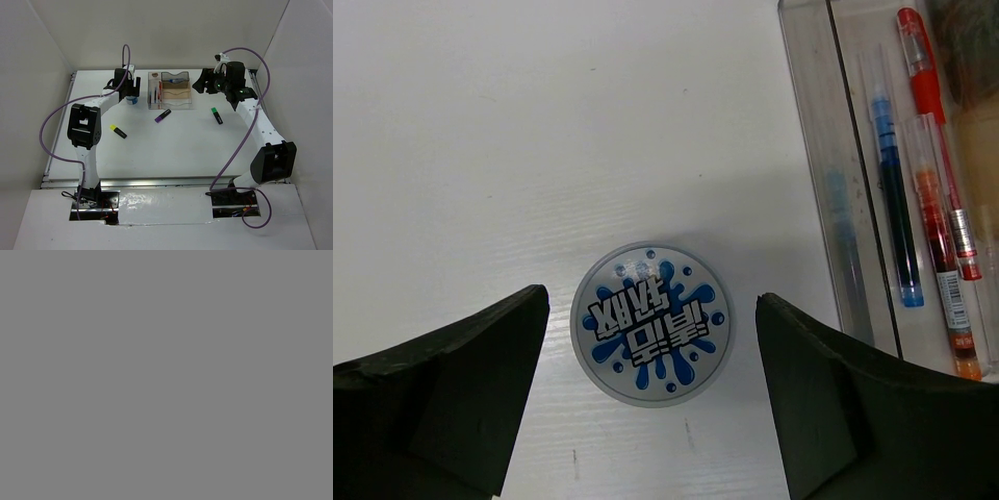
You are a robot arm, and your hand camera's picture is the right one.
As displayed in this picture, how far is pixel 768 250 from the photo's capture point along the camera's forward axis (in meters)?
0.225

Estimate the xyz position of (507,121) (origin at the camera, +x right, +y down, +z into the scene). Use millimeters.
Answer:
(-91, -75, 233)

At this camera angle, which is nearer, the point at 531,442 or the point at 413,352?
the point at 413,352

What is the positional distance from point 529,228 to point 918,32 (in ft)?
0.782

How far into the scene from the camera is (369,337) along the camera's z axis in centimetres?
23.1

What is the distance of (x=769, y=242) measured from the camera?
225 mm

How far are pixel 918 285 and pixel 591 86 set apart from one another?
21.0cm

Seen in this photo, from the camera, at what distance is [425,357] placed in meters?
0.082

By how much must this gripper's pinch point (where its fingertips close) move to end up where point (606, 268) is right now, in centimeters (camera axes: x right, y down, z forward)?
(-1.7, -1.1, 0.9)

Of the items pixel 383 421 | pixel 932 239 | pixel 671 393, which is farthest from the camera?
pixel 932 239

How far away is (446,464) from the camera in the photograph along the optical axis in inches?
3.34

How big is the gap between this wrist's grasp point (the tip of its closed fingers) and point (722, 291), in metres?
0.028

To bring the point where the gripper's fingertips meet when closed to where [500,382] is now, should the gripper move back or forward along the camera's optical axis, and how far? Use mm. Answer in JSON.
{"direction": "back", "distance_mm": 39}

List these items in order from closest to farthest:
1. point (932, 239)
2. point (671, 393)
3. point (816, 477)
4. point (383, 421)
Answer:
point (383, 421) → point (816, 477) → point (671, 393) → point (932, 239)

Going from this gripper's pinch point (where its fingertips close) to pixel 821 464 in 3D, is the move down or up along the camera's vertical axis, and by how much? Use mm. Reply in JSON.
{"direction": "down", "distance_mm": 28}

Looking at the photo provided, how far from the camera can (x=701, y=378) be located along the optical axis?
15.5 centimetres

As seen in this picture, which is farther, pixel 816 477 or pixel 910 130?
pixel 910 130

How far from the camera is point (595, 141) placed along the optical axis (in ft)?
0.759

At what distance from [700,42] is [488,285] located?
18.3cm

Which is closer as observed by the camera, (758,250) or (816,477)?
(816,477)

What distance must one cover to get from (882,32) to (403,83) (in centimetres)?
27.6

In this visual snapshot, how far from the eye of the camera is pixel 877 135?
0.222 metres

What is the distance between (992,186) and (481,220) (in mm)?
278

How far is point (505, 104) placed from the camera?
23.4cm

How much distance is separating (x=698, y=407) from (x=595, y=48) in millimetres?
210

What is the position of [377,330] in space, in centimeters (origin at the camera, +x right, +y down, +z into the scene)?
(-16.4, 4.4, 23.1)

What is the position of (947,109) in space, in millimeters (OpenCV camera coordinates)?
(152, -78, 219)
